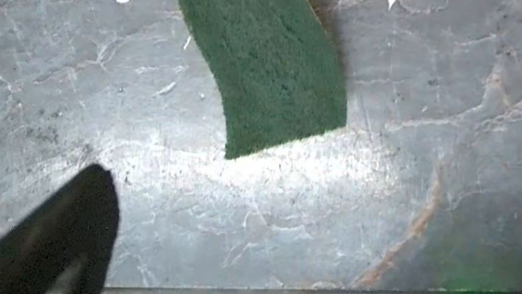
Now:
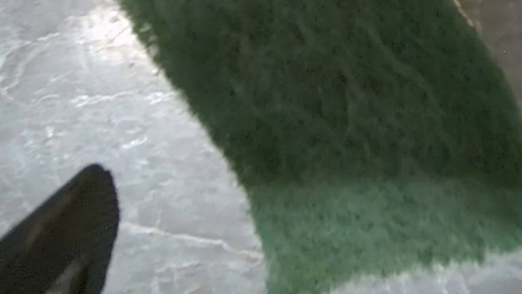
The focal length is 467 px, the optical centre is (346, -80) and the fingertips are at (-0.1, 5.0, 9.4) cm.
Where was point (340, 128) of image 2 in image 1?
[264, 64]
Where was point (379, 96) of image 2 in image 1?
[281, 49]
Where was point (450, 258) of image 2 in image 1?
[309, 133]
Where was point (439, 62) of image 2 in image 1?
[304, 35]
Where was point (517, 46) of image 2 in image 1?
[348, 45]
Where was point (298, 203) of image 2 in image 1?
[244, 102]
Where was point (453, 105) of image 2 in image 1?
[309, 54]
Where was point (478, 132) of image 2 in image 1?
[321, 69]
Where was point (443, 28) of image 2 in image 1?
[306, 19]
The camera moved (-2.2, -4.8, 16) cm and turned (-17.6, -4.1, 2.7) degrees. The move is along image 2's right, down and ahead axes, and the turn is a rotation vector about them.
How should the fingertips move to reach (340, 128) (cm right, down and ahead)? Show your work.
In image 1: (264, 64)
Lens distortion: small
With the camera's turn undone = (264, 64) rotated by (17.6, 4.1, -2.7) degrees = (304, -82)
Shift in y = -82 - 128 = -210 px
Pixels from centre = -82 - (-80) = -2 px
Depth = (focal length · move down - pixels from centre · move ahead) / shift = (467 · (-4.8) - (-2) · 16) / (-210) = (-2241.6 - (-32)) / (-210) = -2209.6 / (-210) = 10.5 cm
Right of the camera ≈ -0.1 cm
Down from the camera ≈ 4.4 cm
Offset = (right, down, depth) - fingertips = (-0.1, 4.4, 10.5) - (-0.1, 5.0, 9.4) = (0.0, -0.6, 1.1) cm
If I closed now, would that point be between the fingertips? maybe
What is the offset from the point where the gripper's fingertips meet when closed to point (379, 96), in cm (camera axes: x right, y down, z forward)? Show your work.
In image 1: (281, 49)
Lens distortion: small
With the camera's turn undone = (281, 49) rotated by (17.6, 4.1, -2.7) degrees = (319, -96)
Shift in y = -96 - 96 = -192 px
Pixels from centre = -96 - (-80) = -16 px
Depth = (focal length · move down - pixels from centre · move ahead) / shift = (467 · (-4.8) - (-16) · 16) / (-192) = (-2241.6 - (-256)) / (-192) = -1985.6 / (-192) = 10.3 cm
Right of the camera ≈ 0.7 cm
Down from the camera ≈ 3.6 cm
Offset = (right, down, depth) - fingertips = (0.7, 3.6, 10.3) - (-0.1, 5.0, 9.4) = (0.8, -1.4, 0.9) cm
If I closed now, would that point be between the fingertips? maybe
